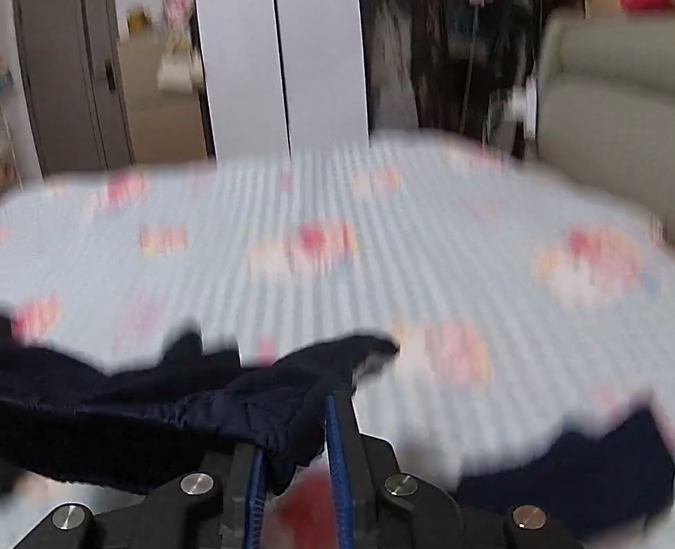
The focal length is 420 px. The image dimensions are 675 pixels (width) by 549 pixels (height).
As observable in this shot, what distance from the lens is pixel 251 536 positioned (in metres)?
0.064

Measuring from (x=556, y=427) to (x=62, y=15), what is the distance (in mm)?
3217

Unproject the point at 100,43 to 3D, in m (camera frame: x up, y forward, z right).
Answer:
(1.526, 2.097, -1.476)

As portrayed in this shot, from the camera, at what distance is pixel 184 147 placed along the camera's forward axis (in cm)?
212.6

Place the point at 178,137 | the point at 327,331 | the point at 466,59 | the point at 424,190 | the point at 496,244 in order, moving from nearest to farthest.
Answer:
the point at 327,331 < the point at 496,244 < the point at 424,190 < the point at 466,59 < the point at 178,137

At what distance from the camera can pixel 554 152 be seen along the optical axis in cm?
112.5

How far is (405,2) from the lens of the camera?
180.4 cm

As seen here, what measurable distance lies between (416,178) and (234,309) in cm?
58.9

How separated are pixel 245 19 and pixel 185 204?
1.375 metres

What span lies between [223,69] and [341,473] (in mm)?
2228

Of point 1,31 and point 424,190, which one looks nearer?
point 424,190

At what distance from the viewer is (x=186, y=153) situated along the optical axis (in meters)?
2.142

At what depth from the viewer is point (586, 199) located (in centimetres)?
74.6

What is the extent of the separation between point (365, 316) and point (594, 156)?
2.598ft

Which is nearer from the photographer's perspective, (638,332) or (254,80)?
(638,332)

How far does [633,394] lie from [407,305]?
363 millimetres

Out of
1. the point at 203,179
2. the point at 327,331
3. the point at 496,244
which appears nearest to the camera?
the point at 327,331

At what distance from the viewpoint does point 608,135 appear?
0.859 m

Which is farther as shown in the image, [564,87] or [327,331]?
[564,87]

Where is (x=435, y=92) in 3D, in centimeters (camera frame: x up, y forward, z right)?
(92.5, 196.4, 51.2)

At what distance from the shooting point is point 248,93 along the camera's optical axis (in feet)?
6.525

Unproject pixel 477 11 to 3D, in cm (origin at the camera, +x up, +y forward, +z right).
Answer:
(131.4, 172.6, 73.2)

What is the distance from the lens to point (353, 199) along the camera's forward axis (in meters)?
0.985
